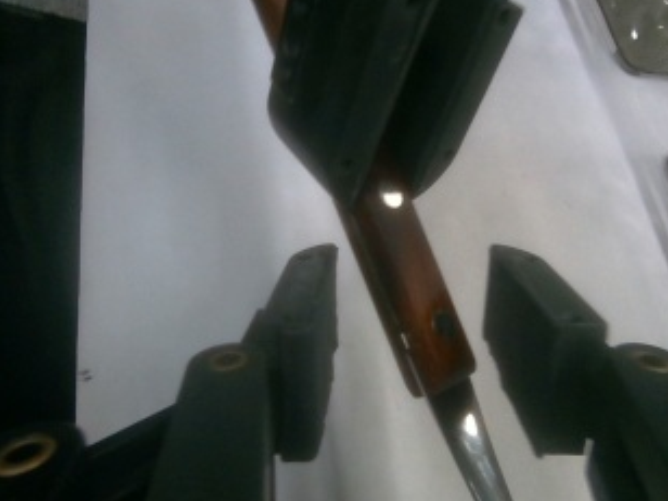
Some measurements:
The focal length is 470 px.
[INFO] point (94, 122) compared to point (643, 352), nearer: Point (643, 352).
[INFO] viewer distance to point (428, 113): 9 centimeters.
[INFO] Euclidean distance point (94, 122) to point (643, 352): 15 centimeters.
